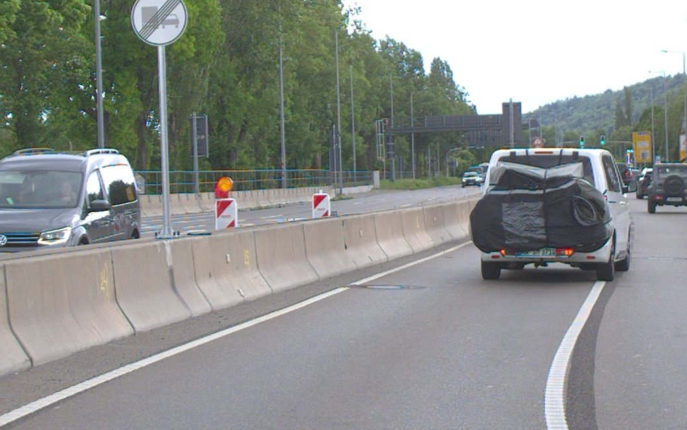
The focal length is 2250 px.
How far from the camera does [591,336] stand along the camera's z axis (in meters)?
21.3

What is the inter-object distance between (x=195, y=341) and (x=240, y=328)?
67.6 inches

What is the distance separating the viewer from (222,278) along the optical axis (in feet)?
80.2

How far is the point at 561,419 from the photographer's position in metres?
14.2

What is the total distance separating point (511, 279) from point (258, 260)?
596cm

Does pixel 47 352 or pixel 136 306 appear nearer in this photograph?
pixel 47 352

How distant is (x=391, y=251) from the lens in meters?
36.2

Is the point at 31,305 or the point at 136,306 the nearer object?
the point at 31,305

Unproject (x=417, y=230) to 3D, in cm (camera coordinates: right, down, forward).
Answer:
(132, 27, 4032)

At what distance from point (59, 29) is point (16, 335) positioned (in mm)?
49738

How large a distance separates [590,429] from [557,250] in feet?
52.1

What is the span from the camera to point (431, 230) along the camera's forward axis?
42.1 meters

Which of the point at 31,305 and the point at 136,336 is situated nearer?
the point at 31,305

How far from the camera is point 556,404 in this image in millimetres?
15197

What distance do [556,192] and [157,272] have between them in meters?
9.34

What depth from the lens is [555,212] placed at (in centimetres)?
2961

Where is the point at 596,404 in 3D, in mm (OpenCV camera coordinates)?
(1700, 1269, 15192)

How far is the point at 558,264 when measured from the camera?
3063 cm

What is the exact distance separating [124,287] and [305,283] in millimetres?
8289

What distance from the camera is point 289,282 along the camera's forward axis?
2767cm

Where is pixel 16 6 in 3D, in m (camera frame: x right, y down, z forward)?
(-9.00, -5.68, 61.47)
